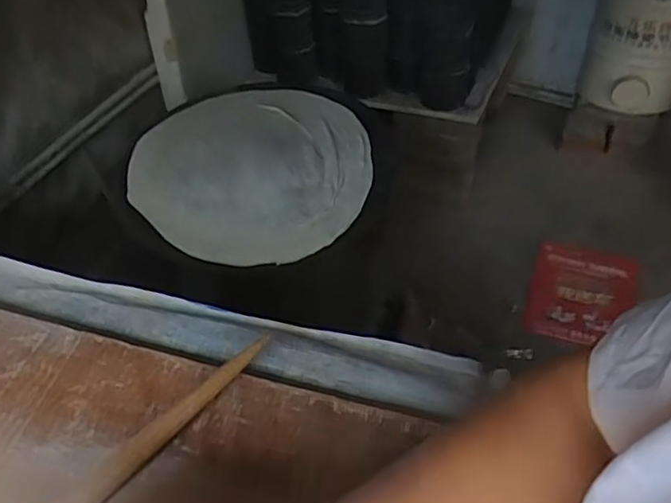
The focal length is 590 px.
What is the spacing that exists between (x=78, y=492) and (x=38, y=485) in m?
0.03

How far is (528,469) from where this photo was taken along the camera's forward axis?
0.995 feet

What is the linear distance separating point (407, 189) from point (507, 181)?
0.948 ft

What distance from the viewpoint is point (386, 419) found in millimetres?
419

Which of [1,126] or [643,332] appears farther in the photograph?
[1,126]

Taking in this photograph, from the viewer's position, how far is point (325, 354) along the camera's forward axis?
48.4cm

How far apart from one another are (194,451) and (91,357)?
127 millimetres

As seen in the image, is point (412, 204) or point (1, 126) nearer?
point (1, 126)

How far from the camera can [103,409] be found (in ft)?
1.43

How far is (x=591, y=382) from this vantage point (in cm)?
29.7

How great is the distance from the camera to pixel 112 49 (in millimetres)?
1048

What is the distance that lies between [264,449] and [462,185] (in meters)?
1.10

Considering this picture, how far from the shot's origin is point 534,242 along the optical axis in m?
1.54

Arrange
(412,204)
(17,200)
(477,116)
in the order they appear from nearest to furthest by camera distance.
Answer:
(17,200) → (477,116) → (412,204)

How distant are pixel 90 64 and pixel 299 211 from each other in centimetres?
53.6

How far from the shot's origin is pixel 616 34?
134.0cm

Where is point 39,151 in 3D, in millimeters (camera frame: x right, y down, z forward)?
(-486, -164, 959)

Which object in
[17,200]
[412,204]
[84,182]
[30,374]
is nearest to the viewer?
[30,374]

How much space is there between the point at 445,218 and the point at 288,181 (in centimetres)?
72.0

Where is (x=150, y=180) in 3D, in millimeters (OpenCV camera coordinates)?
(-248, -96, 788)

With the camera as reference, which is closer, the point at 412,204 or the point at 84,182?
the point at 84,182

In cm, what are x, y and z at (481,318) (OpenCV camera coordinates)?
(30.5, 14.1, 124.6)

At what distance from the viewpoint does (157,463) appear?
402 millimetres
